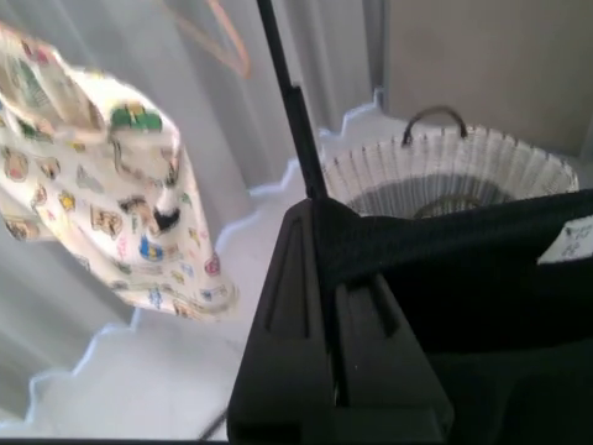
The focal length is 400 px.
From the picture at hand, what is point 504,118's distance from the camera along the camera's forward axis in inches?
59.30

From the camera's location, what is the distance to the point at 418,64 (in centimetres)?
160.2

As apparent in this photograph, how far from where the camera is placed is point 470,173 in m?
1.032

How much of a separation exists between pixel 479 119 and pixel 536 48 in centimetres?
30.9

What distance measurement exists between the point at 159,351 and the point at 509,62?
58.81 inches

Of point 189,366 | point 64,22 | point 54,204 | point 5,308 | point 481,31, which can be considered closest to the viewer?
point 54,204

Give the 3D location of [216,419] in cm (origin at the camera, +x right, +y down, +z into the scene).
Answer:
(-21.5, 52.8, 105.3)

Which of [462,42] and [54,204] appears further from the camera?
[462,42]

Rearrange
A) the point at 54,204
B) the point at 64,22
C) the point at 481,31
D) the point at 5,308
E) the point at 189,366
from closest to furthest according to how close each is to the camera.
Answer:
1. the point at 54,204
2. the point at 64,22
3. the point at 5,308
4. the point at 189,366
5. the point at 481,31

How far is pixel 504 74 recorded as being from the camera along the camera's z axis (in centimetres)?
142.1

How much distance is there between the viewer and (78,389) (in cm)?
116.0

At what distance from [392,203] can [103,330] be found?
948mm

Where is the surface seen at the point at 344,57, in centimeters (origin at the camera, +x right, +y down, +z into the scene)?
(16.6, -58.6, 143.3)

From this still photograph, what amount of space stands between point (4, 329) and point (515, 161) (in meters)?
1.298

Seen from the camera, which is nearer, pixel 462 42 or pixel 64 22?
pixel 64 22

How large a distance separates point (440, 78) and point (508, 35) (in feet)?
0.921

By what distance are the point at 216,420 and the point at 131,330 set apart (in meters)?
0.402

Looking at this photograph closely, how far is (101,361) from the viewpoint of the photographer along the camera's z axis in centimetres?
120.4

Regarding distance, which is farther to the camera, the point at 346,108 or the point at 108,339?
the point at 346,108

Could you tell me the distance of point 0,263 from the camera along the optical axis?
90.6 cm

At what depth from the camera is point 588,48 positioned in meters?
1.228

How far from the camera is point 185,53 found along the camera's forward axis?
3.265 ft

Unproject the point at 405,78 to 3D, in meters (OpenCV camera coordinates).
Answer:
(0.447, -0.593, 1.672)
